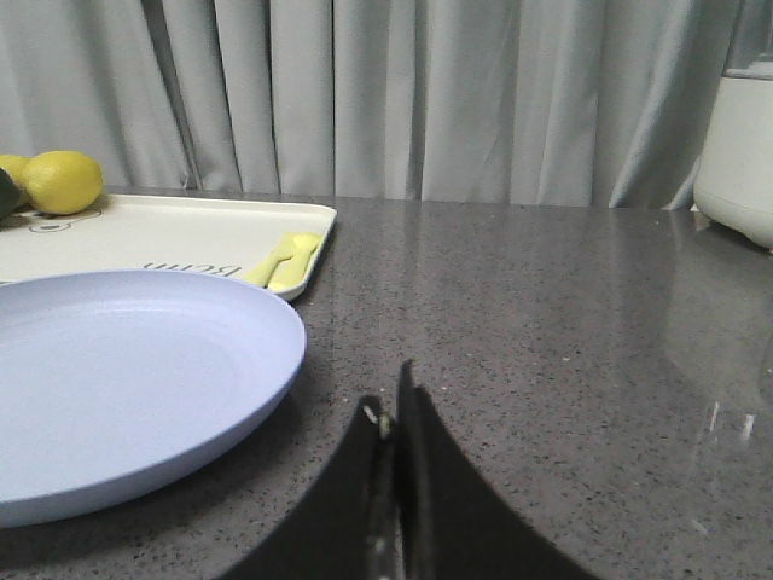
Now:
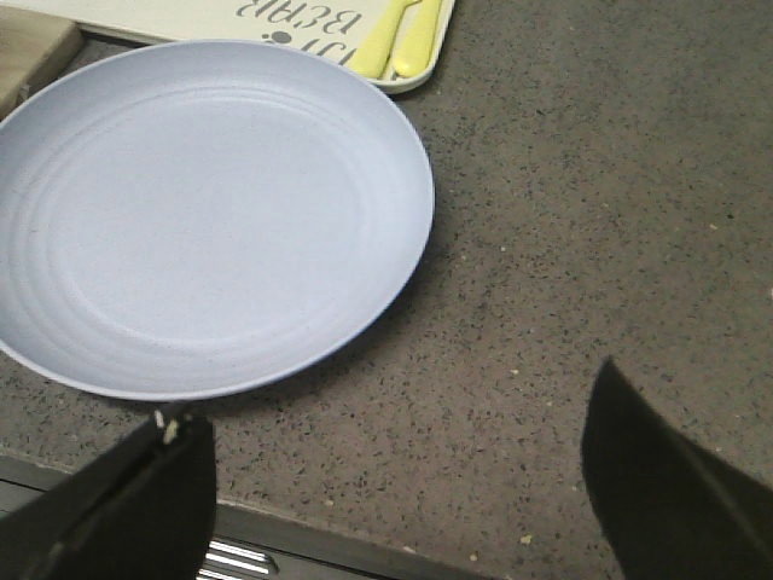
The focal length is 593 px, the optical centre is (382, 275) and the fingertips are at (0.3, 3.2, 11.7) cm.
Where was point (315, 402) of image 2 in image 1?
[184, 533]
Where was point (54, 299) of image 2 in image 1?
out of view
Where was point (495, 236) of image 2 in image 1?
[374, 383]
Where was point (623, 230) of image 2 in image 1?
[489, 368]
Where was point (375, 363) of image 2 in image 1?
[254, 489]
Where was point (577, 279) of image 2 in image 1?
[456, 403]
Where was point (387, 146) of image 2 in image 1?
[263, 324]
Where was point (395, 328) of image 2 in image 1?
[277, 459]
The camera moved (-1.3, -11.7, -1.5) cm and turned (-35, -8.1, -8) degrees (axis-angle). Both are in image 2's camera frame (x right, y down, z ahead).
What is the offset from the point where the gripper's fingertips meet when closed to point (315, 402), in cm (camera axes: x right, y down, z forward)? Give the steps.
In image 1: (184, 533)
Lens distortion: small
With the camera's turn undone = (184, 533) rotated by (35, 8.1, 8) degrees = (277, 131)
Parallax in y = 131 - 402 = -271 px
Pixels from centre = 131 - 275 = -144 px
Depth = (focal length * move down - pixels from centre * move ahead) / parallax = (593 * (-11.7) - (-144) * (-1.5)) / (-271) = (-6938.1 - 216) / (-271) = -7154.1 / (-271) = 26.4 cm
Right of the camera = (x - centre x) * depth / focal length = (315 - 382) * 26.4 / 593 = -3.0 cm
Down from the camera = (y - centre y) * depth / focal length = (402 - 275) * 26.4 / 593 = 5.7 cm
Offset = (right, down, depth) - fingertips = (-3.0, 5.7, 26.4) - (0.3, 3.2, 11.7) = (-3.3, 2.5, 14.7) cm
Between the fingers? no
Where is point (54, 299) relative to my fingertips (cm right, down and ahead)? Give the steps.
In image 1: out of view, so can't triangulate
Depth: about 28.4 cm
Right of the camera: about -15.5 cm
Down from the camera: about 1.1 cm
Offset = (right, down, depth) - fingertips = (-15.5, 1.1, 28.4) - (0.3, 3.2, 11.7) = (-15.8, -2.1, 16.7) cm
Between the fingers? no
